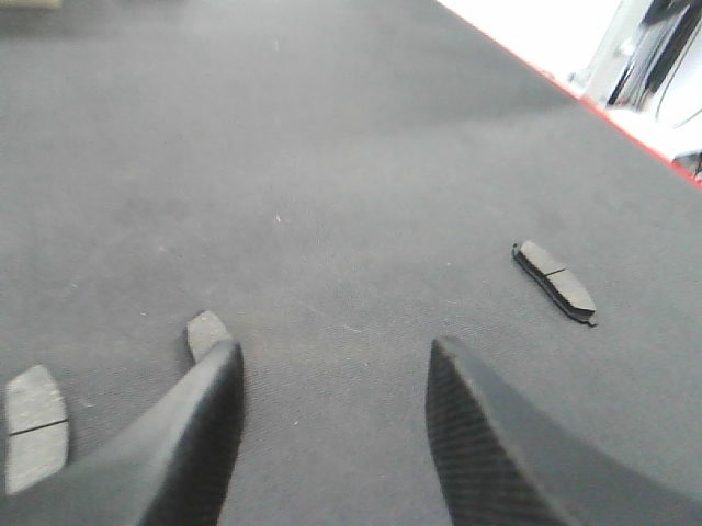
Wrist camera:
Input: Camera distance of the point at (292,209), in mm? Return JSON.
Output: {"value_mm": 567}
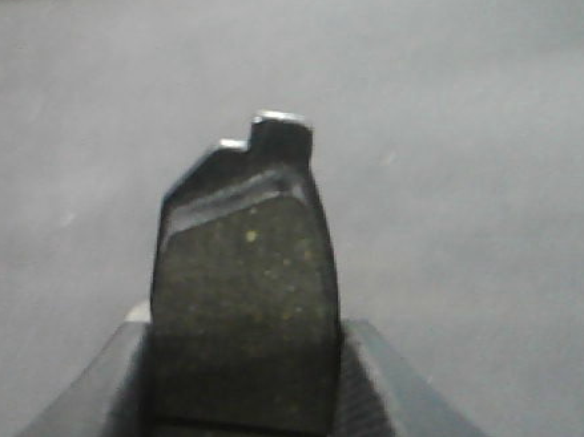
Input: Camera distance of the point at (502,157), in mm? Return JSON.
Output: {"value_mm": 589}
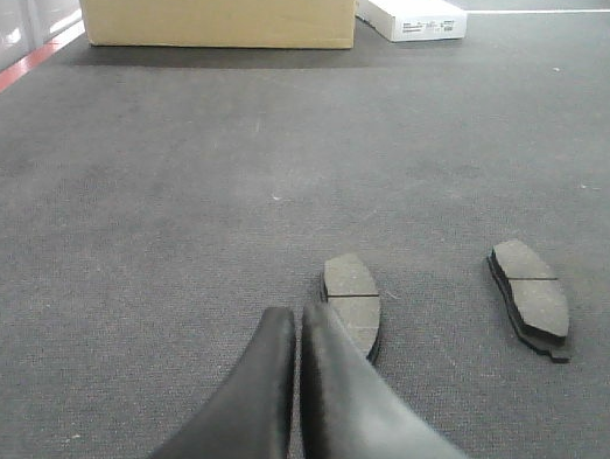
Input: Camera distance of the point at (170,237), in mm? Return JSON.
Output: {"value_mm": 445}
